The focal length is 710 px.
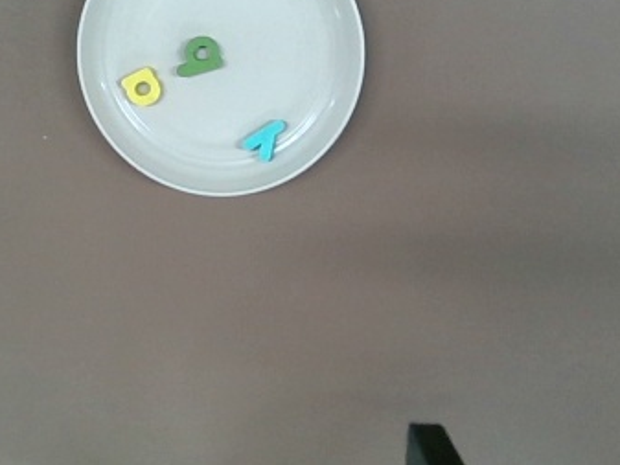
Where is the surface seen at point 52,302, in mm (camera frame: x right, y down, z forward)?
(-208, 56, 565)

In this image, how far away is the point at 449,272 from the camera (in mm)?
584

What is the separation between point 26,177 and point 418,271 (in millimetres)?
314

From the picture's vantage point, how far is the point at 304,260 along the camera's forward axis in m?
0.57

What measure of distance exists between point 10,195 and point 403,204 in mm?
303

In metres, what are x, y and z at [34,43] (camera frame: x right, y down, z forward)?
(-0.197, -0.135, 0.485)

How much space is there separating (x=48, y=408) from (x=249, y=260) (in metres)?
0.22

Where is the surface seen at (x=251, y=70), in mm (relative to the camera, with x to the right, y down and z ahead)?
(-43, -117, 504)

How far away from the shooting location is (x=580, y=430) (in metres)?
0.65

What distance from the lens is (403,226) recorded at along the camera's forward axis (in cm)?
56.5

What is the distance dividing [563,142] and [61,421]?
471 mm

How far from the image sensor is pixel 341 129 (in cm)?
50.9

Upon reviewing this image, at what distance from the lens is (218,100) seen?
20.11 inches

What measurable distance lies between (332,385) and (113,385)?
18.5 centimetres

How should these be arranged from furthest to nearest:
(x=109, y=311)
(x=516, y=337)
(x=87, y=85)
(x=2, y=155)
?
(x=516, y=337)
(x=109, y=311)
(x=2, y=155)
(x=87, y=85)

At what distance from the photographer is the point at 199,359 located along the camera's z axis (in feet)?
1.96

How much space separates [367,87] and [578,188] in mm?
186

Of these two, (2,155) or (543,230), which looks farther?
(543,230)

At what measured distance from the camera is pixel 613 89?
0.54 m

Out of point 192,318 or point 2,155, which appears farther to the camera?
point 192,318

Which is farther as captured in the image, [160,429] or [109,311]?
[160,429]

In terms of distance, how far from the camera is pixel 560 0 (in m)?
0.51

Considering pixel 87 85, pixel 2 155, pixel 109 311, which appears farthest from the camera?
pixel 109 311
